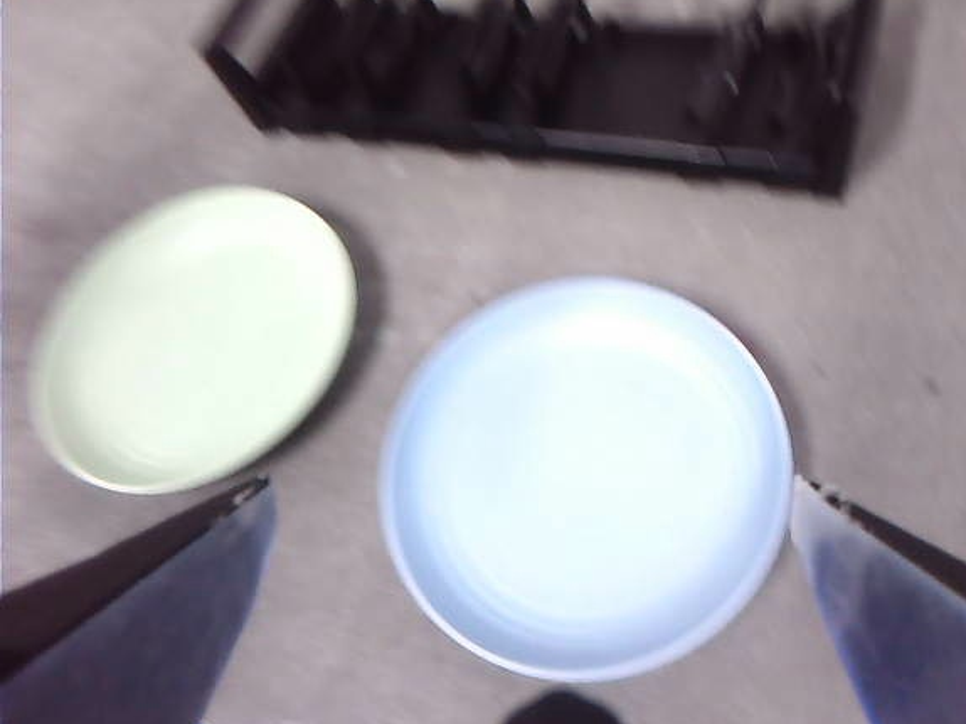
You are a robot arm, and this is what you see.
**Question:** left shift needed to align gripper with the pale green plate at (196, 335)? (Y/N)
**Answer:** Y.

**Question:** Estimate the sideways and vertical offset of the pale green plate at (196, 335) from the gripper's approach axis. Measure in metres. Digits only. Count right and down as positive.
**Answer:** -0.222, 0.091

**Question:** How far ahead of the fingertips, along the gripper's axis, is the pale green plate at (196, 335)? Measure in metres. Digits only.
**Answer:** 0.342

